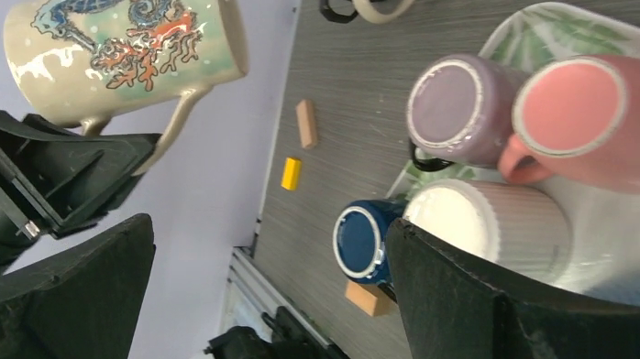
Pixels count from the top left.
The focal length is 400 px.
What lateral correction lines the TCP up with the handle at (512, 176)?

177 mm right.

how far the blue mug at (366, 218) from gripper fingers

Roughly 247 mm.

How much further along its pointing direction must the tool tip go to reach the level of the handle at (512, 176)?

Roughly 104 mm.

